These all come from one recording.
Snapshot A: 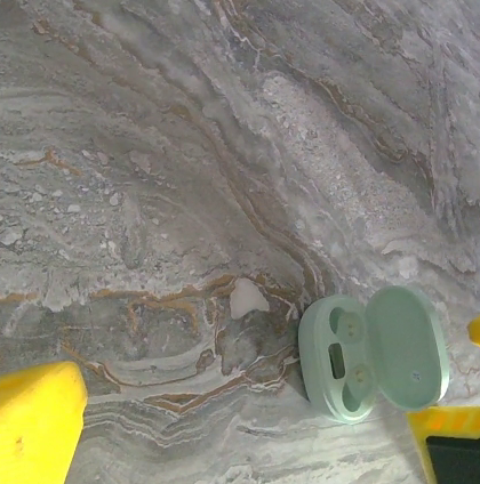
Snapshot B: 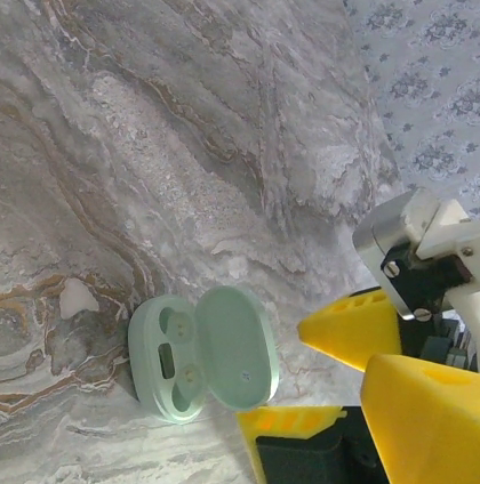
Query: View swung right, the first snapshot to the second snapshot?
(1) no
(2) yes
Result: 2
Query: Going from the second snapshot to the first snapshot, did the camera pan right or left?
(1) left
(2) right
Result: 1
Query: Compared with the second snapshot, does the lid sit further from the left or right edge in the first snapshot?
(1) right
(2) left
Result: 2
